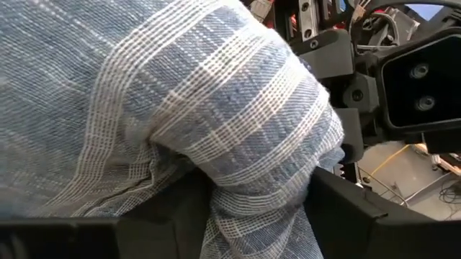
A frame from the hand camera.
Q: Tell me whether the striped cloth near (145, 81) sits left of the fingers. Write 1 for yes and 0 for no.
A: 1
